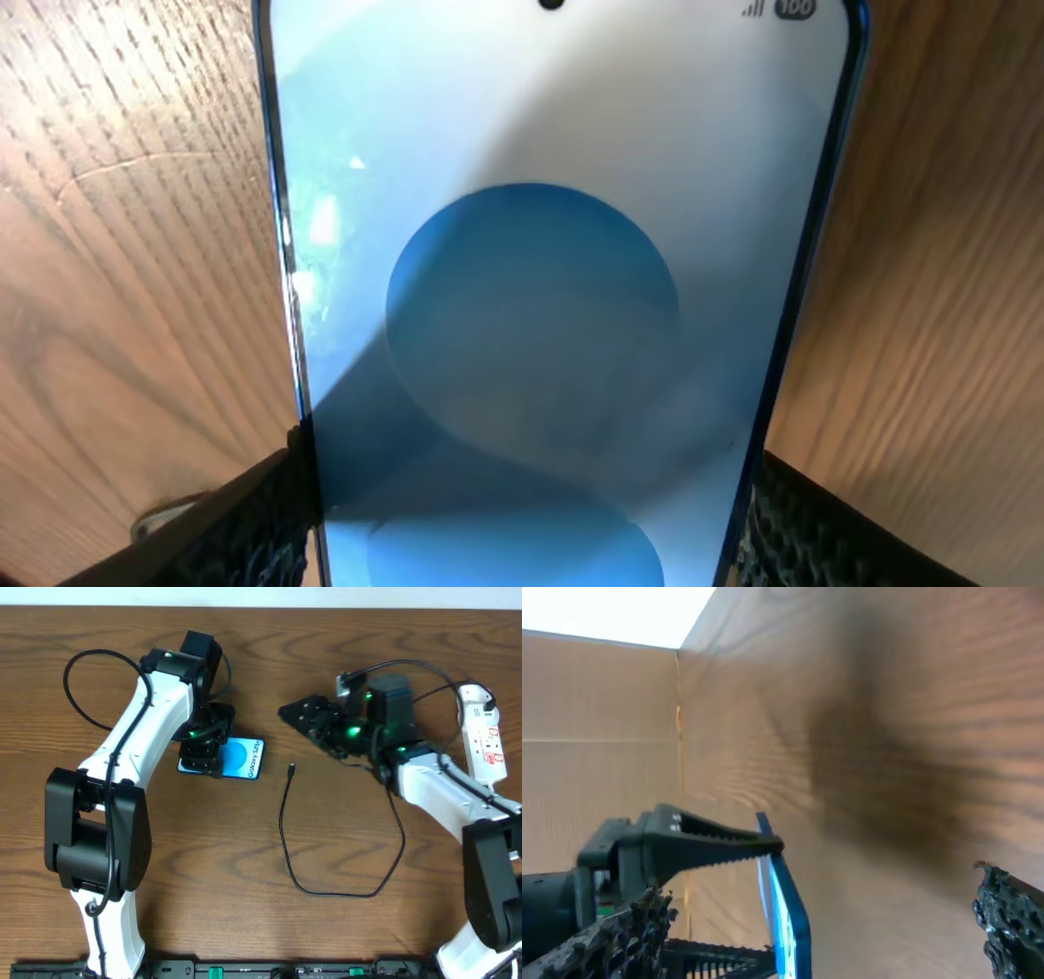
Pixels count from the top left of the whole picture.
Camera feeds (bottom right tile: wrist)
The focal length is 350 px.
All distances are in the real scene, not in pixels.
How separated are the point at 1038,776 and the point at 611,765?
81.8 centimetres

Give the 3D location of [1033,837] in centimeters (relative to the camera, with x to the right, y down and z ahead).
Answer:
(11.7, 2.6, 15.5)

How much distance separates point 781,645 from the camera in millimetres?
375

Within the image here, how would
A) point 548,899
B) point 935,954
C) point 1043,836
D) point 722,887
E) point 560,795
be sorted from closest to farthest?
point 1043,836 → point 548,899 → point 935,954 → point 722,887 → point 560,795

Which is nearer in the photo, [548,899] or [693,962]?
[548,899]

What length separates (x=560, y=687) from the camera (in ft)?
2.52

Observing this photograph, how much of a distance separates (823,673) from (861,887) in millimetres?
182

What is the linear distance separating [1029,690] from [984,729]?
0.03 meters

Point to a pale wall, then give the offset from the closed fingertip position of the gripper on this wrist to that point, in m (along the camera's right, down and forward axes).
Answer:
(562,707), offset (-0.469, -0.193, 0.674)

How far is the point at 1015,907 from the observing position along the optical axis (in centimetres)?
7.7

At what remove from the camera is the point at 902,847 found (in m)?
0.23

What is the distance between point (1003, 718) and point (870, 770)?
0.10 meters

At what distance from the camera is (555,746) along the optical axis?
30.06 inches

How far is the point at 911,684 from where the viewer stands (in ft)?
0.71

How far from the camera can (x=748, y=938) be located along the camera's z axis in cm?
51.1

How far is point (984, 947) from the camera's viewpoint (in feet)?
0.25

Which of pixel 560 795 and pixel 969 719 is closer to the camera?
pixel 969 719

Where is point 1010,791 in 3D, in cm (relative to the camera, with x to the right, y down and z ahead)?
(11.1, 0.5, 16.4)
